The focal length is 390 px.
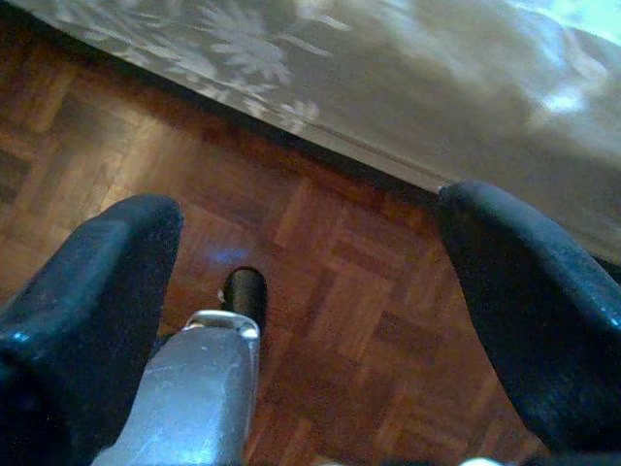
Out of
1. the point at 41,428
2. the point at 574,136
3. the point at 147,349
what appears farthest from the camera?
the point at 574,136

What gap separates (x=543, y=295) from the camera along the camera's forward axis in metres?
0.07

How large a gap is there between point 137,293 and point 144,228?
1.3 cm

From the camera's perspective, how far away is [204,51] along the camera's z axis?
442 millimetres

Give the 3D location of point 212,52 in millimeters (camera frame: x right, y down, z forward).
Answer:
(-106, -197, 436)

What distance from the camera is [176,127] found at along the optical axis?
2.130 ft

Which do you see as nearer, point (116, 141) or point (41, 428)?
point (41, 428)

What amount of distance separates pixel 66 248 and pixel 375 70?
1.091ft

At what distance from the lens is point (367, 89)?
0.38m

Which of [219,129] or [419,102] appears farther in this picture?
[219,129]

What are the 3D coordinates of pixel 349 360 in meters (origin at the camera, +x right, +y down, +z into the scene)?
(0.075, 0.233, 0.680)

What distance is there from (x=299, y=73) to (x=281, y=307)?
403mm

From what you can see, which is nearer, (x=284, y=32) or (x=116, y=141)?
(x=284, y=32)

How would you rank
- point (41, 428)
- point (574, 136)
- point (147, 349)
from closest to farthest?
point (41, 428) < point (147, 349) < point (574, 136)

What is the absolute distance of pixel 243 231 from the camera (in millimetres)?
665

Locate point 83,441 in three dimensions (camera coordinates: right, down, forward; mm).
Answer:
(-36, 34, 62)

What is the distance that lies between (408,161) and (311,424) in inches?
18.79

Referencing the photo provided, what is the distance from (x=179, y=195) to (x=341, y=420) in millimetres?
481

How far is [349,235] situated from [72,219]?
1.531ft

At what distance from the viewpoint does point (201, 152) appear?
655mm

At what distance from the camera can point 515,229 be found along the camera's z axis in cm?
7.2

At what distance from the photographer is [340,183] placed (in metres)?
0.67

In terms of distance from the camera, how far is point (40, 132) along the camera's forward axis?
2.092 ft
